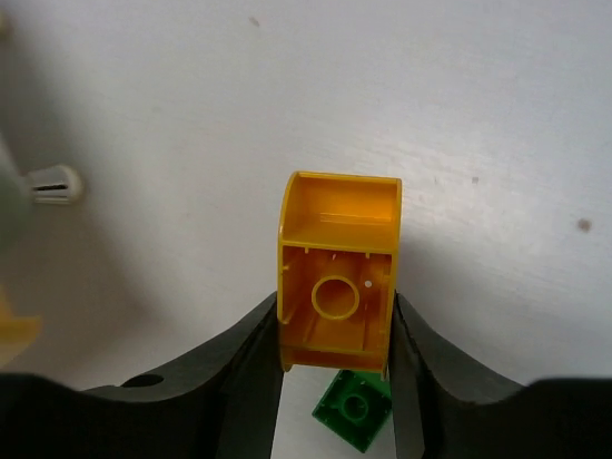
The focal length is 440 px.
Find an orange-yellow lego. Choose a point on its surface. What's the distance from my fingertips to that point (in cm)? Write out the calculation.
Where the fingertips would meet: pixel (337, 303), depth ≈ 14.9 cm
Orange-yellow lego: pixel (339, 220), depth ≈ 13.8 cm
Forward = object depth − fingertip depth = 13.8 − 14.9 = -1.1 cm
Right of the fingertips ≈ 0.1 cm
Down from the fingertips ≈ -2.8 cm
Total distance = √(forward² + right² + down²) = √((-1.1)² + 0.1² + (-2.8)²) = 3.0 cm
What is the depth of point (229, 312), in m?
0.242
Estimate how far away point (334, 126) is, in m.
0.227
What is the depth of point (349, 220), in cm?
13.8
